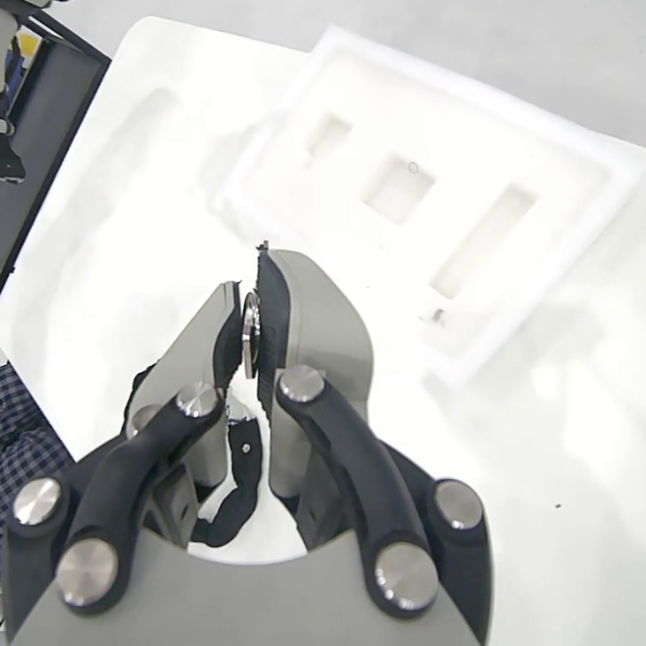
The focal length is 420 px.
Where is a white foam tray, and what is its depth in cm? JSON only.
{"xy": [442, 200], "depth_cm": 35.4}
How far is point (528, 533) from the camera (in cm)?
30.5
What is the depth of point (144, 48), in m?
0.63
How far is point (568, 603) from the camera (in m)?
0.28
